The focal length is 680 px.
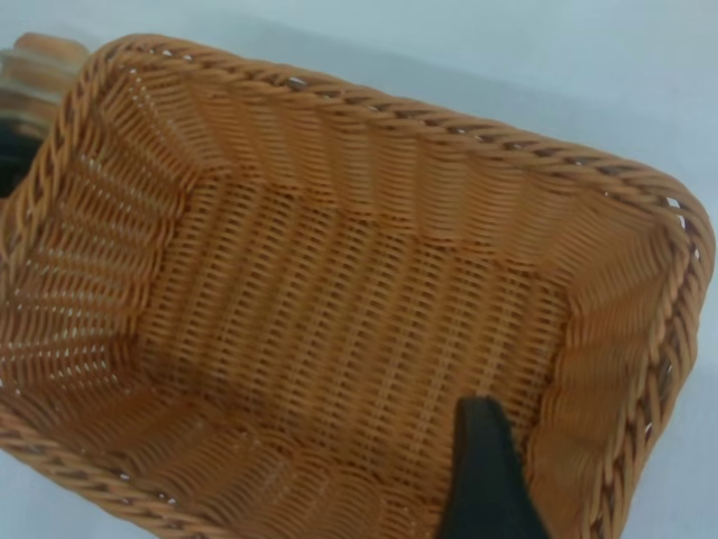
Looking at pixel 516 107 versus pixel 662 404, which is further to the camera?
pixel 516 107

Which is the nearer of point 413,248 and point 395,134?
point 395,134

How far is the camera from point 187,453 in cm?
32.2

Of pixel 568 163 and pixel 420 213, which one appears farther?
pixel 420 213

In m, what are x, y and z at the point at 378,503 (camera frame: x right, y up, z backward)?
(0.012, -0.108, -0.324)

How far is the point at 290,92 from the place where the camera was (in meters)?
0.309

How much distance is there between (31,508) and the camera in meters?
0.386

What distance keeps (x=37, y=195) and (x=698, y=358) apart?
12.62 inches

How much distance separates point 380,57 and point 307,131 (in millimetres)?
96

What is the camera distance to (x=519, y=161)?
0.284 m

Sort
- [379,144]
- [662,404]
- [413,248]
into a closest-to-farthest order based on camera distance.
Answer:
[662,404] < [379,144] < [413,248]

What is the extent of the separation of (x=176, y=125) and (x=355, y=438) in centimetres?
18.8

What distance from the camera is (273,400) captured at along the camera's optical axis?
360 millimetres

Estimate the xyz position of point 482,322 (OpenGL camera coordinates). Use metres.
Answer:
(0.066, -0.024, -0.345)

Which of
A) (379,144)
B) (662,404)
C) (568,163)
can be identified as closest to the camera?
(662,404)

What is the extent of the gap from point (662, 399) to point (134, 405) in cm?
24.6

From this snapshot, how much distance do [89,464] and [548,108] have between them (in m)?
0.287

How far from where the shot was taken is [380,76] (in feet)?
1.293

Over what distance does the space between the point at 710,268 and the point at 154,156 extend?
0.271 meters

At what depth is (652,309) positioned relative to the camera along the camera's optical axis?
0.265m

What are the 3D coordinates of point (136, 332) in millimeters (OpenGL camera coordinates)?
(-121, -32, -383)

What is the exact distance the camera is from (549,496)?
28.4 centimetres

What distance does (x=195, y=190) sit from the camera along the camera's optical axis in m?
0.392
